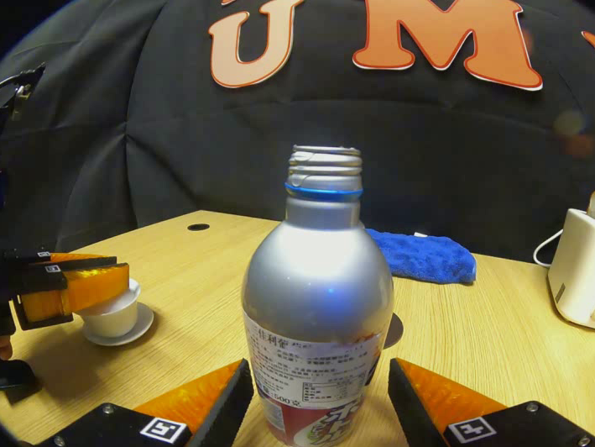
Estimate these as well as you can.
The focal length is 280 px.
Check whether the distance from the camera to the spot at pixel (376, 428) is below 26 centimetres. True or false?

True

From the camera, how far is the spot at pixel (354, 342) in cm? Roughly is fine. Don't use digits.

Eight centimetres

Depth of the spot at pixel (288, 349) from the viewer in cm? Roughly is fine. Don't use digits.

Eight centimetres

